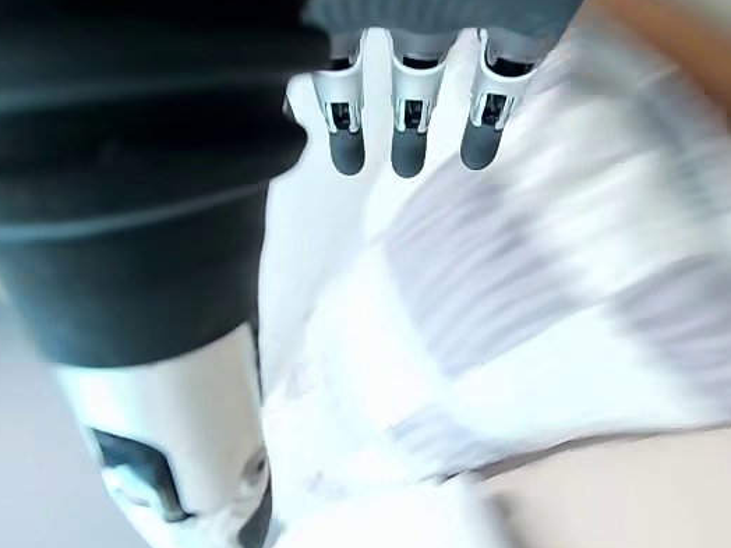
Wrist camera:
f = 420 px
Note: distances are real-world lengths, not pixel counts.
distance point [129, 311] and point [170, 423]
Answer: 1.0 inches
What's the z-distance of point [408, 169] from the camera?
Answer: 7.8 inches
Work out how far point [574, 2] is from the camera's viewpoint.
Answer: 2.9 inches
